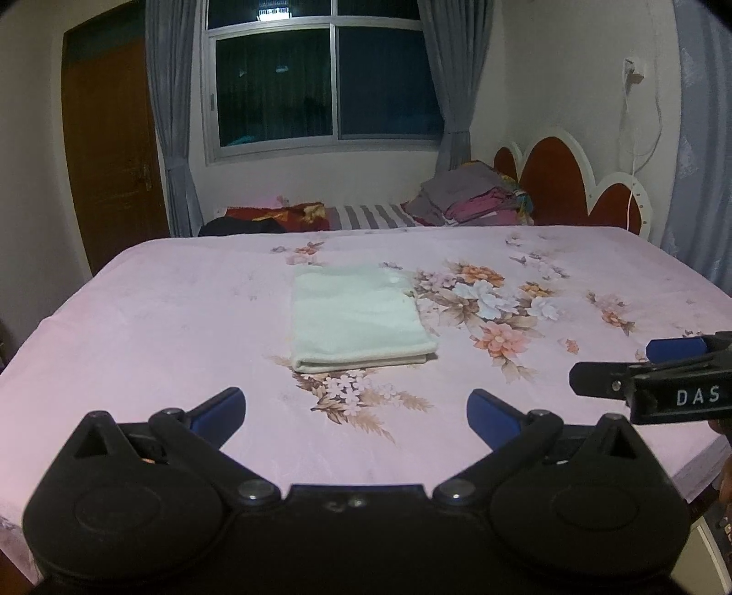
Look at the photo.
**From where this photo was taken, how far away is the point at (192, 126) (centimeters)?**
Depth: 180.0 centimeters.

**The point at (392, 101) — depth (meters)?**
Around 1.986 meters.

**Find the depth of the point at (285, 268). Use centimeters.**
Estimated at 68.9 centimeters.

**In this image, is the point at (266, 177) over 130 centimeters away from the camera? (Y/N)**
Y

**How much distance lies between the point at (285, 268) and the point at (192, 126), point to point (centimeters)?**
That's roughly 183.3 centimeters.

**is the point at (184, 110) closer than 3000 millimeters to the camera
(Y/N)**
Y

